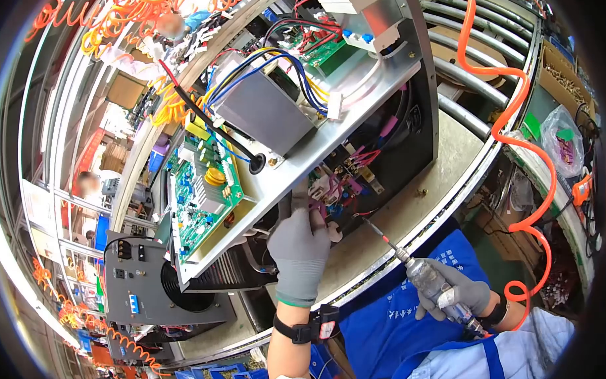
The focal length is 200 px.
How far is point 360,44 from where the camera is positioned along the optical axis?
0.174m

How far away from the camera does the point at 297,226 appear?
0.242 meters

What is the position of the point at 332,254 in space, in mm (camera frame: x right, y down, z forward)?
(71, 155, 470)

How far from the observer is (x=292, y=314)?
24.5 centimetres

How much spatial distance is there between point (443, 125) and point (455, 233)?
0.280 meters

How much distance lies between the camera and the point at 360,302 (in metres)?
0.501

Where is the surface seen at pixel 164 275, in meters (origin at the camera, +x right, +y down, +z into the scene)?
(-0.411, 0.260, 0.462)

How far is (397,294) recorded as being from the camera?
46.0 cm

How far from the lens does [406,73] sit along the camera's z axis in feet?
0.583

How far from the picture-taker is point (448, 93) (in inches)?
23.72

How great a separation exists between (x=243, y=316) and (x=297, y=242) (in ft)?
1.676

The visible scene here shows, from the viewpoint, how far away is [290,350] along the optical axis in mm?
237

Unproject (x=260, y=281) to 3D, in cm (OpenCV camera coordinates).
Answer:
(-10.1, 22.0, 44.5)

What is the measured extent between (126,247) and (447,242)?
2.920 ft

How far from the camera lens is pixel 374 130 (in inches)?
11.78

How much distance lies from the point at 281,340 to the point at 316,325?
2.38 inches
